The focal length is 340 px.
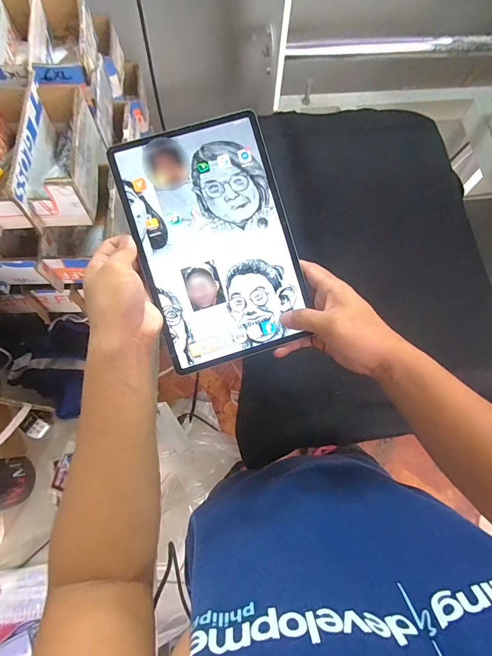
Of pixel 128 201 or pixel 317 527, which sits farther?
pixel 128 201

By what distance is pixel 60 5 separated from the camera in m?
0.524

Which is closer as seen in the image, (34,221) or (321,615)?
(321,615)

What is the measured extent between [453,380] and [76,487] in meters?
0.349

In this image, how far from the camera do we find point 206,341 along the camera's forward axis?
36.8 centimetres

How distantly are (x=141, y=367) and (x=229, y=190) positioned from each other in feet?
0.673

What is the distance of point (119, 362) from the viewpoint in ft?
1.008

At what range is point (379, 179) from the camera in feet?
2.178

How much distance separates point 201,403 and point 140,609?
1.112 meters

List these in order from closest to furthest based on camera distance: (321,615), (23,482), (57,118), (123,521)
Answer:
(321,615)
(123,521)
(57,118)
(23,482)

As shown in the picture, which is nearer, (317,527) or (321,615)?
(321,615)

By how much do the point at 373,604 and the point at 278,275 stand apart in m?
0.280

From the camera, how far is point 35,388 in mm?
619

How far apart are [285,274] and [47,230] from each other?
0.327 metres

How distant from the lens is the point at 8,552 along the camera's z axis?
55.2cm

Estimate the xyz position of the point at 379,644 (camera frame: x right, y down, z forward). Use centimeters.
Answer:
(6.8, 16.1, 17.5)

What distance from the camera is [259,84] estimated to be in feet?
2.813

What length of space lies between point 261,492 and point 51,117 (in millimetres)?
572

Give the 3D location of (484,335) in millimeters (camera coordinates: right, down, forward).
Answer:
(386, 11, 558)

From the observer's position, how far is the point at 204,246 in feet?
1.200

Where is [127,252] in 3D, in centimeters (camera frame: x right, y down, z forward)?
(-11.5, -7.3, 33.3)

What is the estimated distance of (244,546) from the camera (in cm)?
28.5

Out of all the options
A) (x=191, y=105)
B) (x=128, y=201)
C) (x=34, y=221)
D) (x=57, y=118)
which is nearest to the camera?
(x=128, y=201)
